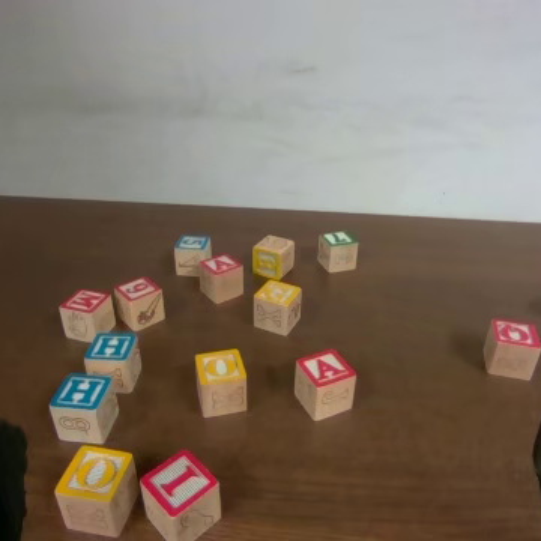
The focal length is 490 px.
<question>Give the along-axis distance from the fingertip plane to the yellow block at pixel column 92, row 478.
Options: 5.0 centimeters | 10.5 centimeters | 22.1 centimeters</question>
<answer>10.5 centimeters</answer>
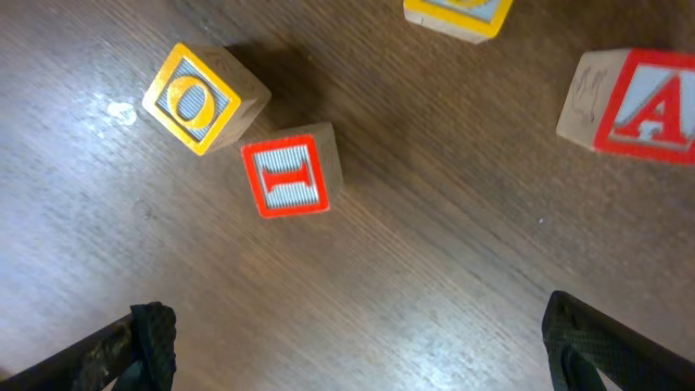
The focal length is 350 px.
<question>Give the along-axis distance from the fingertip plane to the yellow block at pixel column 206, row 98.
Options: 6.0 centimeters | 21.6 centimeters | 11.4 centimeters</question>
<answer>6.0 centimeters</answer>
